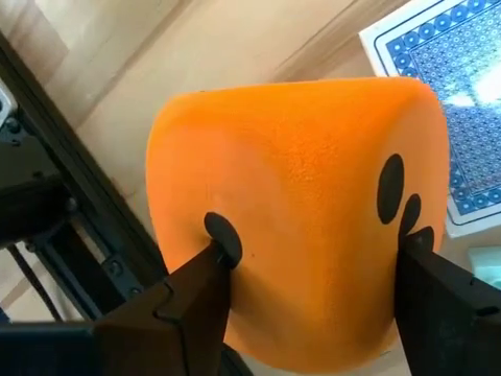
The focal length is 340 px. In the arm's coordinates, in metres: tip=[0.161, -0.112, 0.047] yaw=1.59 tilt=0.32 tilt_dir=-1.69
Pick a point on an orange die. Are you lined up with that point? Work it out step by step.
Orange die: pixel (297, 198)
Spot straight below the gripper: (305, 250)
Gap right in the image ≈ 0.005 m (measured in the arm's xy plane; from this camera angle, the point appears left of the landing spot)
Gap up in the image ≈ 0.028 m
Image right, in the arm's axes = (cos(yaw), sin(yaw)) = (cos(1.59), sin(1.59)) = (-0.019, 1.000)
Image up, in the arm's axes = (-sin(yaw), cos(yaw)) = (-1.000, -0.019)
Move = gap right × image right + gap up × image up = 0.005 × (-0.019, 1.000) + 0.028 × (-1.000, -0.019) = (-0.028, 0.004) m
Goal = tip + move = (0.161, -0.112) + (-0.028, 0.004) = (0.133, -0.108) m
Length of the move = √((-0.028)² + 0.004²) = 0.028 m
Lined up (within 0.02 m)? 0.028 ≥ 0.02, so no
